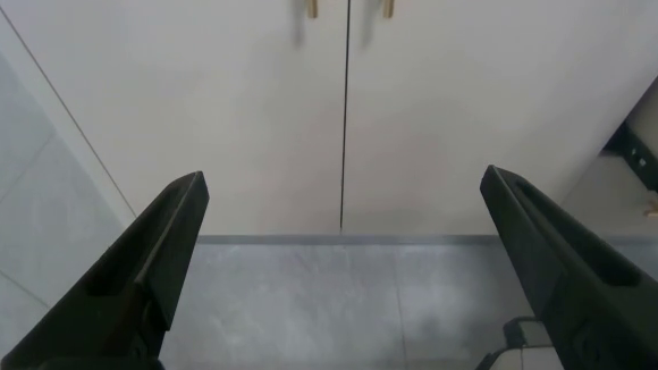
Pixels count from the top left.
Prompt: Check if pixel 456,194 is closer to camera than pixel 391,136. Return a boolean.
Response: false

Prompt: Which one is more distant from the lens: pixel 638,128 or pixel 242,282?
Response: pixel 242,282

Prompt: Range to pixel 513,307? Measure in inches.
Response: 29.4 inches

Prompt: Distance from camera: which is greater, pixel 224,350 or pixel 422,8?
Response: pixel 224,350

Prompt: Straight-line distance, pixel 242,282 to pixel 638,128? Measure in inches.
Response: 28.1 inches

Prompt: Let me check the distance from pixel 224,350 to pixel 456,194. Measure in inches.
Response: 19.9 inches

